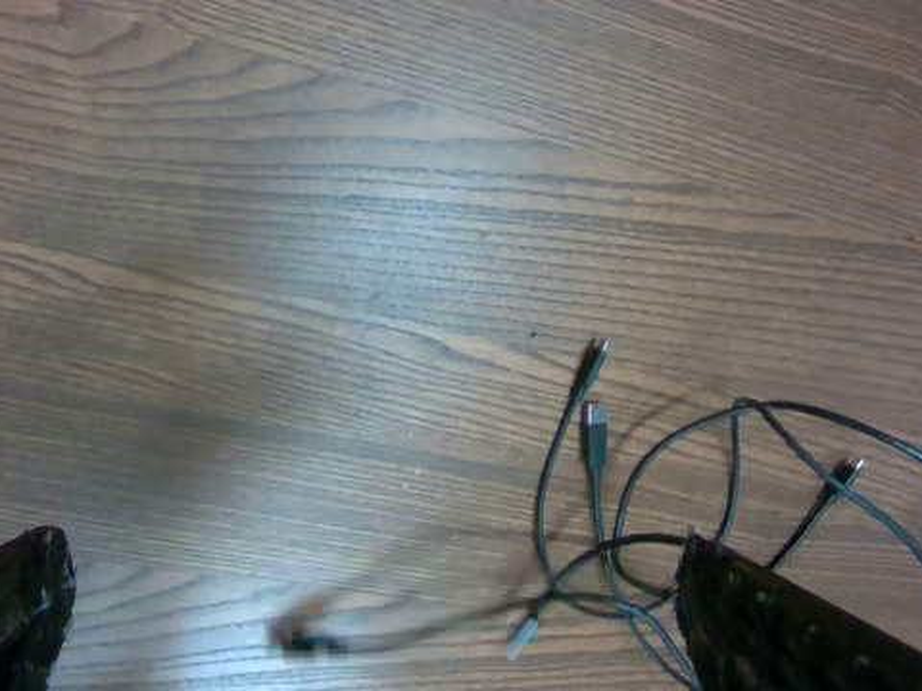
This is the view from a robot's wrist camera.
To get the tool pointing straight at the small thin connector located at (523, 632), which way do I go and by how much? Round it.
9 centimeters to the right and 27 centimeters down to line up with the small thin connector located at (523, 632).
In the approach direction, what's the distance between the fingertips and the small thin connector located at (523, 632)? Round it.
It's 21 centimeters.
